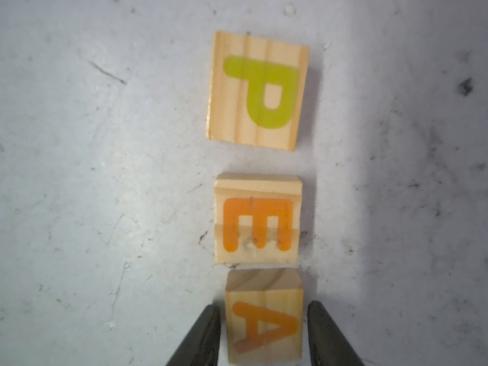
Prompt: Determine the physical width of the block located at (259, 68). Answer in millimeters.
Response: about 29 millimeters

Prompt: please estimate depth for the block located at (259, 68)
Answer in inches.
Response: about 2.6 inches

